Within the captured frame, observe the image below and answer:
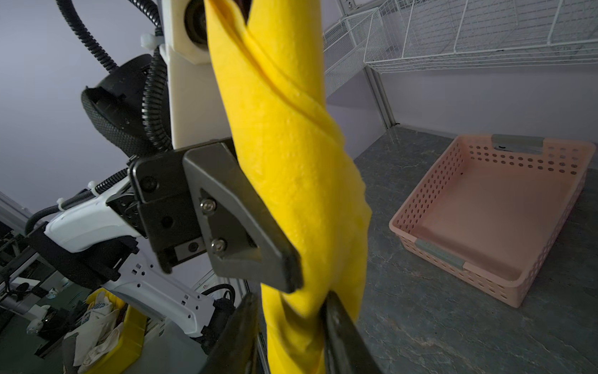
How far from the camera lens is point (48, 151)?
0.550m

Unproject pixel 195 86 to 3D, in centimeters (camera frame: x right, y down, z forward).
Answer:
(-5.3, -4.9, 11.7)

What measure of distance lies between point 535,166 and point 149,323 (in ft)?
3.697

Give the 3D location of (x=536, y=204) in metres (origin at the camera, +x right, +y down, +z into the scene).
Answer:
(0.441, 0.028, 0.468)

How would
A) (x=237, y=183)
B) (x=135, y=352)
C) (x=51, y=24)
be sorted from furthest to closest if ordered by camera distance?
(x=135, y=352) > (x=51, y=24) > (x=237, y=183)

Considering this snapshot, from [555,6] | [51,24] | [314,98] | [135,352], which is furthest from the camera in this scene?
[135,352]

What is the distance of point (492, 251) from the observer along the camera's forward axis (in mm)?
457

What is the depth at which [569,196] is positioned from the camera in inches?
14.93

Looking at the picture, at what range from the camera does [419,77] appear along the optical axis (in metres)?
0.690

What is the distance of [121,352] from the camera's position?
0.696 meters

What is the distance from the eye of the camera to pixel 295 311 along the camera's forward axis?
0.288 ft

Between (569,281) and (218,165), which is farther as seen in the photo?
(569,281)

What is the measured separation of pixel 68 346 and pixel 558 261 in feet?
3.645

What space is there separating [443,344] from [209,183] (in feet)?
1.541

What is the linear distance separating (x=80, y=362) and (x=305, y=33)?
96.1 cm

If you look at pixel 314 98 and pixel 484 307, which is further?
pixel 484 307

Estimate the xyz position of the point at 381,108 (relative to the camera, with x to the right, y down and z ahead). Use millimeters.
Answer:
(306, -276, 885)

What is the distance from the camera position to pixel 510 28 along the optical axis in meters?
0.441

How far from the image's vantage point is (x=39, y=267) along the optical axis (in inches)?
26.84

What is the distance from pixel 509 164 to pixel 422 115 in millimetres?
304

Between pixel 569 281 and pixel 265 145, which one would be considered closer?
pixel 265 145

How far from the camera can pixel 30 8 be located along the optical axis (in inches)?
17.95

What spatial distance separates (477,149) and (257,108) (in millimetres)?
650
